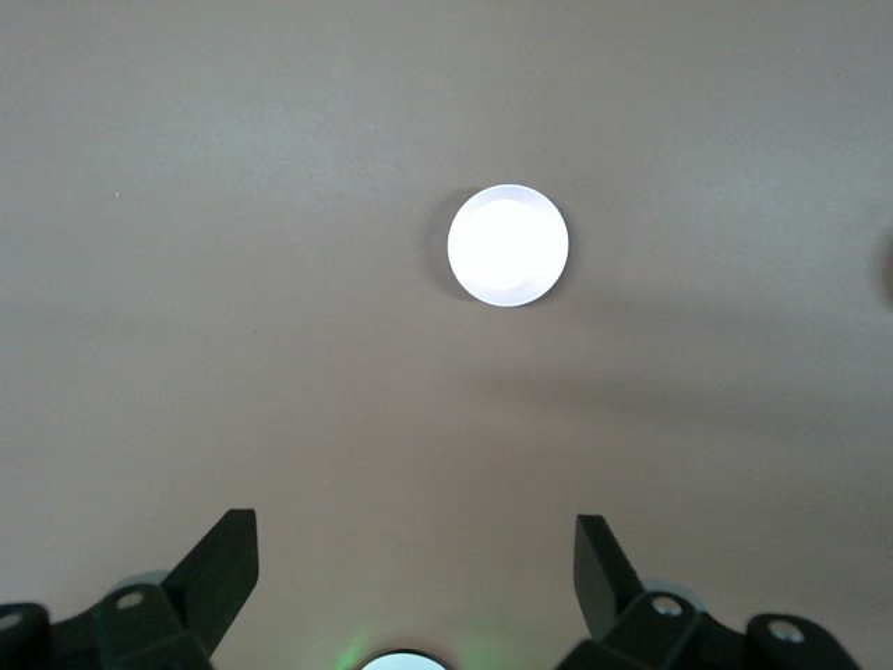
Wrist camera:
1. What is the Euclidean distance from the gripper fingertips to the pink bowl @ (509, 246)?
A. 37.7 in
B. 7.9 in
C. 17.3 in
C.
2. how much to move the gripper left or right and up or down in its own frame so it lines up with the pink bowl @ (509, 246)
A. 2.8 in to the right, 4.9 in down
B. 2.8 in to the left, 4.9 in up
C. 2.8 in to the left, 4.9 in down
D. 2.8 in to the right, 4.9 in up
D.
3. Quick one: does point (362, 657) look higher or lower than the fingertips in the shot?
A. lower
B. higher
A.
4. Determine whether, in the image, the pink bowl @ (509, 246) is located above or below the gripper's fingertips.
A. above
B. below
A.
